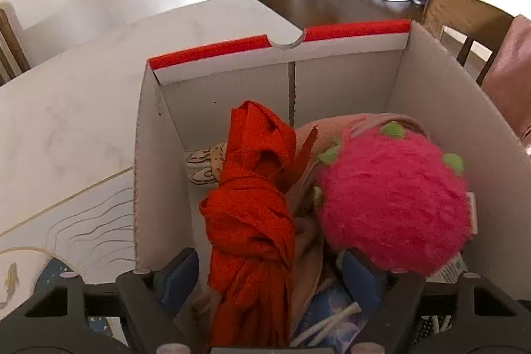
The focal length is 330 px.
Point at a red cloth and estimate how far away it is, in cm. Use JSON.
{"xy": [249, 216], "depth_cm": 15.5}
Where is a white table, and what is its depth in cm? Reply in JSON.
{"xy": [30, 127], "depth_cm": 33.4}
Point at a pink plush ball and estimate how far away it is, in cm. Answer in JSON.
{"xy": [393, 199], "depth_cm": 15.2}
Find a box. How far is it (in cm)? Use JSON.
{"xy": [494, 153], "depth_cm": 17.7}
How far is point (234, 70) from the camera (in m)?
0.234
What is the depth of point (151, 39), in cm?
41.3
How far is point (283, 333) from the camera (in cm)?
14.4
